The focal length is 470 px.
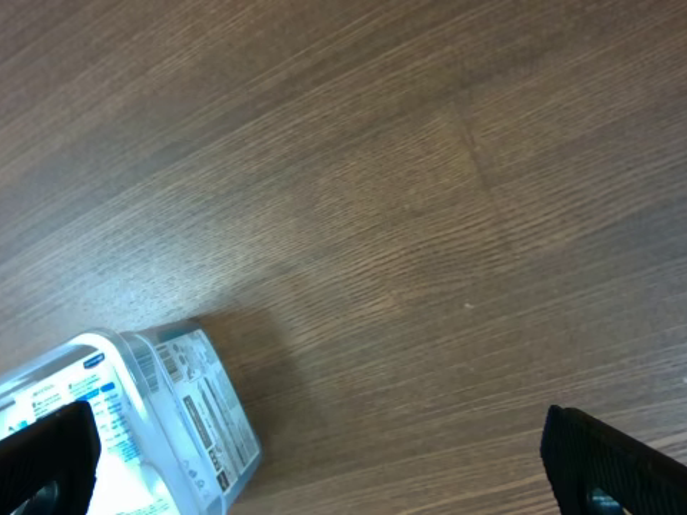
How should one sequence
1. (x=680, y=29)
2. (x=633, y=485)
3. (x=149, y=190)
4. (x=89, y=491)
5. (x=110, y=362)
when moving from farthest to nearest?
1. (x=149, y=190)
2. (x=680, y=29)
3. (x=110, y=362)
4. (x=89, y=491)
5. (x=633, y=485)

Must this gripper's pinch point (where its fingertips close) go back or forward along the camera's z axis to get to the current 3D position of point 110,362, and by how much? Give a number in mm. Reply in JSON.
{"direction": "forward", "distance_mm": 126}

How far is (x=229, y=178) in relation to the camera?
30.5 centimetres

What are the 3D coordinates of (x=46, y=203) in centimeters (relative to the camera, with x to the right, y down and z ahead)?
(-22.1, -4.0, 33.8)

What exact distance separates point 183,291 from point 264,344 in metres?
0.068

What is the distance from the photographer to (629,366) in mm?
260

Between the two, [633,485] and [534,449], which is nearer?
[633,485]

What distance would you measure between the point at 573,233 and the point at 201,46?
10.26 inches

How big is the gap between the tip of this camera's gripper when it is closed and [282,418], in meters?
0.226

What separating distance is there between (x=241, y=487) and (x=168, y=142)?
225 millimetres

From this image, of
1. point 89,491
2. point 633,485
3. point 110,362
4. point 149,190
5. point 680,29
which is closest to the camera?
point 633,485

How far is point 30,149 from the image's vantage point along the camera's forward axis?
13.31 inches

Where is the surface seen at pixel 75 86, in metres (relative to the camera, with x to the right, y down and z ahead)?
(-0.194, -0.123, 0.327)

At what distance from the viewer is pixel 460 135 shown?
0.272 m

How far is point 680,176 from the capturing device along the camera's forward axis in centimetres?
24.9

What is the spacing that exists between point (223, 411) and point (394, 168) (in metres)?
0.182

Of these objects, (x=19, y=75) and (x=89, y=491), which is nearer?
(x=89, y=491)

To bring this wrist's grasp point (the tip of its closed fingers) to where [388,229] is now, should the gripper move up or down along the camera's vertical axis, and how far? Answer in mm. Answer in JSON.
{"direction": "up", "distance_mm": 52}

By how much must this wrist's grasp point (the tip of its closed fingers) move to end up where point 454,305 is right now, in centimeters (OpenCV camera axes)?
(6.8, -0.6, 18.4)

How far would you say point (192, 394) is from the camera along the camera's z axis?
0.261 metres

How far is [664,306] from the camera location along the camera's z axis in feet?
0.835

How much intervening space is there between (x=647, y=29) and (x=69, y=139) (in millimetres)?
373

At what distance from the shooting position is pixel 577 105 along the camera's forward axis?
25.8 cm

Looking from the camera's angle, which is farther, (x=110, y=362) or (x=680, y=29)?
(x=680, y=29)

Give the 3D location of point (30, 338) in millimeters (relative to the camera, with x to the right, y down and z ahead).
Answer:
(-240, 62, 347)

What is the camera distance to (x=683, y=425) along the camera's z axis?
10.08 inches

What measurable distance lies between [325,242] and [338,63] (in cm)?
11.1
